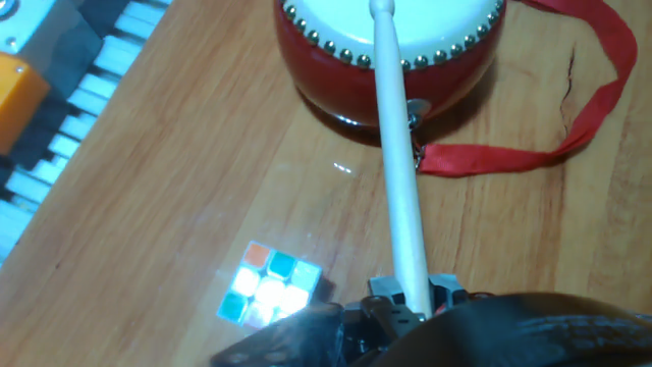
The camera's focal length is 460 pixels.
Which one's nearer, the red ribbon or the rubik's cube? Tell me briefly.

The closer one is the rubik's cube.

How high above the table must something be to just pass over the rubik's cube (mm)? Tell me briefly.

Its top is 59 millimetres up.

